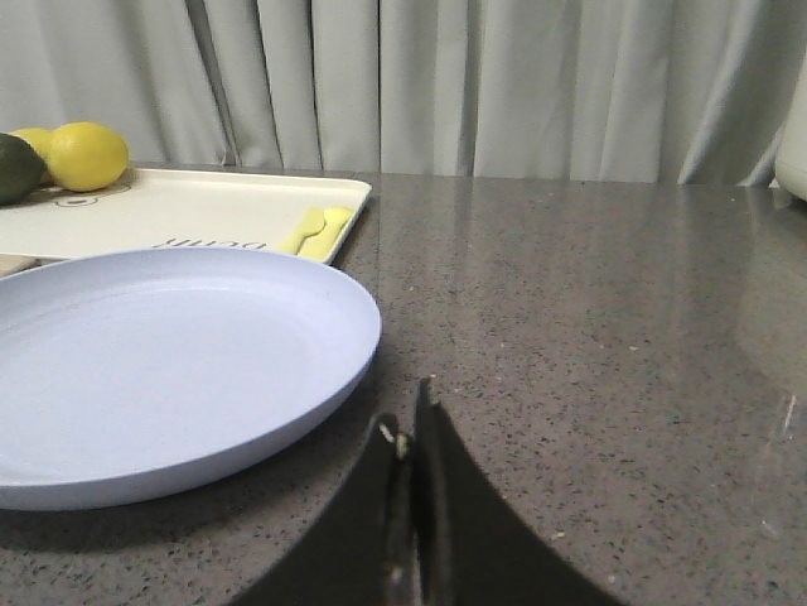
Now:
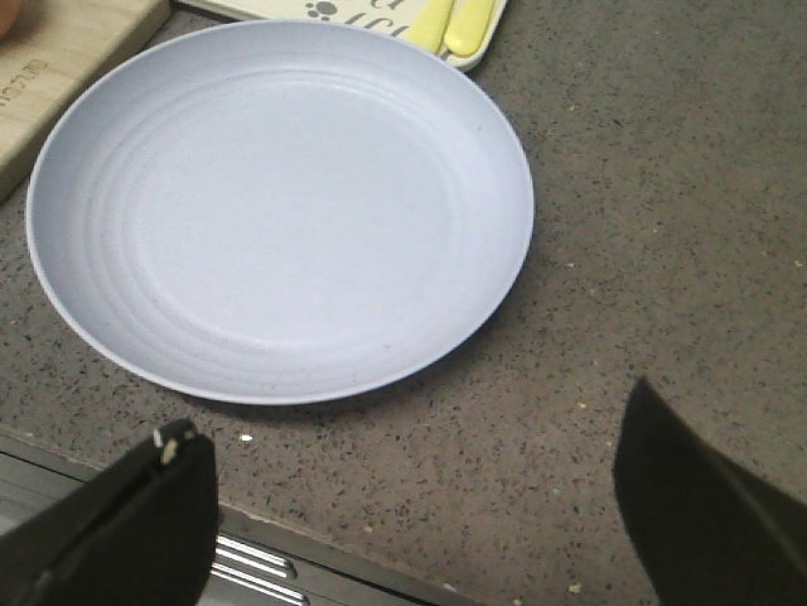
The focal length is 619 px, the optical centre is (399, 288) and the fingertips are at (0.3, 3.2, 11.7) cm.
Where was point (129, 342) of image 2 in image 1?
out of view
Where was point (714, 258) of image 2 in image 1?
[560, 355]
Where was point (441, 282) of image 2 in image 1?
[306, 399]
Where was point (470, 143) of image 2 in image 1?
[323, 305]
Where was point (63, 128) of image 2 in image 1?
out of view
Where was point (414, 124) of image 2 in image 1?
[272, 306]
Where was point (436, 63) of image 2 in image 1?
[286, 258]
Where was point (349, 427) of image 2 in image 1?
[210, 537]
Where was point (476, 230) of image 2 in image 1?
[335, 358]
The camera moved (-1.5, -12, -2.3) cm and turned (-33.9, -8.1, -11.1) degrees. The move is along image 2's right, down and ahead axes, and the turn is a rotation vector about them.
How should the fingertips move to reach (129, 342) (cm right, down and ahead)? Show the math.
Same point in image 1: out of view, so can't triangulate
Depth: about 25.4 cm
Right of the camera = (x - centre x) * depth / focal length = (129 - 399) * 25.4 / 619 = -11.1 cm
Down from the camera = (y - centre y) * depth / focal length = (342 - 288) * 25.4 / 619 = 2.2 cm
From the fingertips = (right, down, depth) - fingertips = (-11.1, 2.2, 25.4) - (0.3, 3.2, 11.7) = (-11.4, -1.0, 13.7) cm
If I closed now, would that point be between the fingertips? no
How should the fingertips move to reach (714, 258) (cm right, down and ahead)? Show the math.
Same point in image 1: (560, 355)
Lens distortion: small
Without the rotation = (560, 355) rotated by (33.9, 8.1, 11.1) degrees = (704, 6)
Disparity in y = 6 - 258 = -252 px
Pixels from centre = 6 - 288 = -282 px
Depth = (focal length * move down - pixels from centre * move ahead) / disparity = (619 * (-12) - (-282) * (-2.3)) / (-252) = (-7428 - 648.6) / (-252) = -8076.6 / (-252) = 32.1 cm
Right of the camera: about 16.1 cm
Down from the camera: about -1.5 cm
From the fingertips = (right, down, depth) - fingertips = (16.1, -1.5, 32.1) - (0.3, 3.2, 11.7) = (15.8, -4.7, 20.4) cm
If I closed now, would that point be between the fingertips? no
